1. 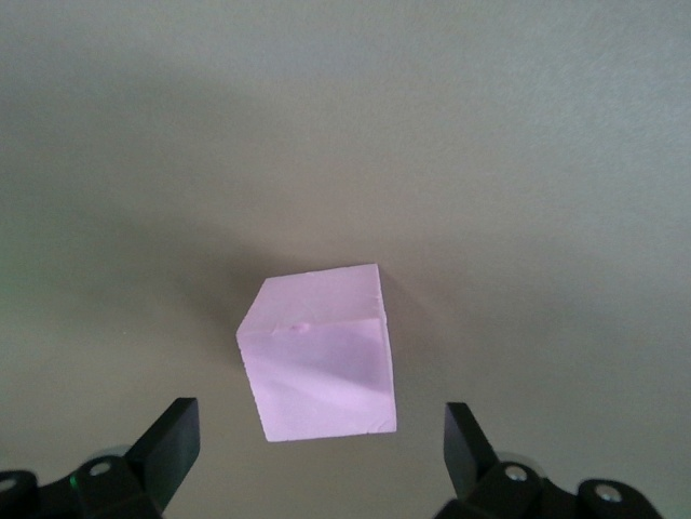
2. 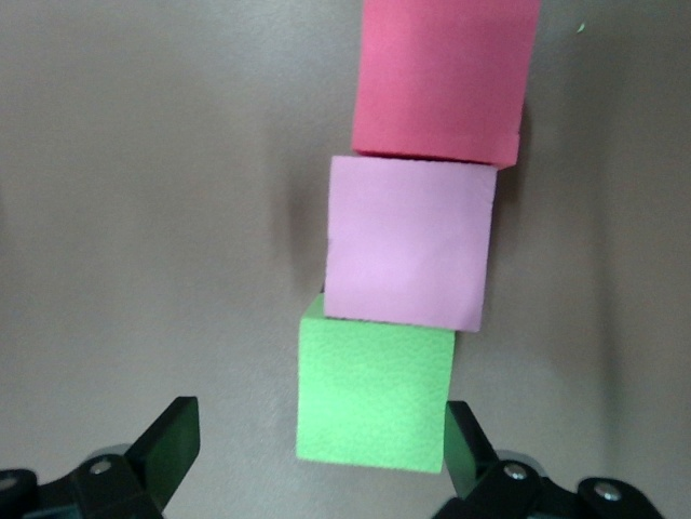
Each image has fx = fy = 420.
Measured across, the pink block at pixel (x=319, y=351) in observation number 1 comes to 6.1 centimetres.
